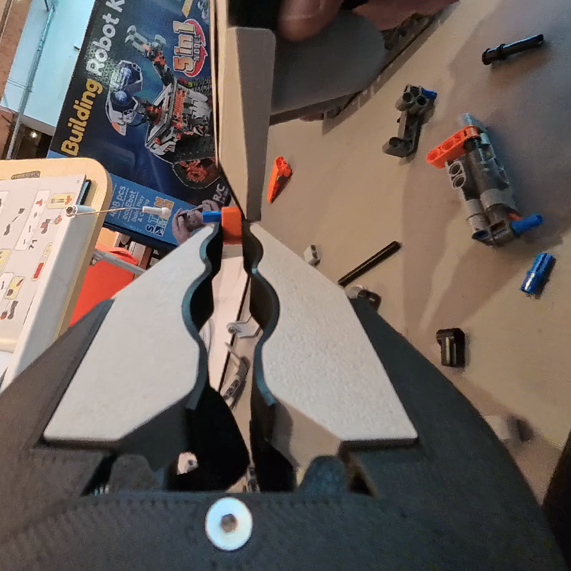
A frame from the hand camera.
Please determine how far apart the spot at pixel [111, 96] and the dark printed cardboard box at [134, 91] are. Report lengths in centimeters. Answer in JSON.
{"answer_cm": 2.8}
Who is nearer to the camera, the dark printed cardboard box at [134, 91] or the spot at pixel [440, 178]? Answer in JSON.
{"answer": "spot at pixel [440, 178]"}
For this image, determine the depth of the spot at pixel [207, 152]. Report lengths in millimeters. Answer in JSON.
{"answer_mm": 461}
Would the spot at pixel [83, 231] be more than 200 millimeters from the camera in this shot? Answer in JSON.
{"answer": true}
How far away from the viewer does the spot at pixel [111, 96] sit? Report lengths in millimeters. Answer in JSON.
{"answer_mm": 400}
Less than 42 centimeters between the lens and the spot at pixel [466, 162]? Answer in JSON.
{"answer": true}
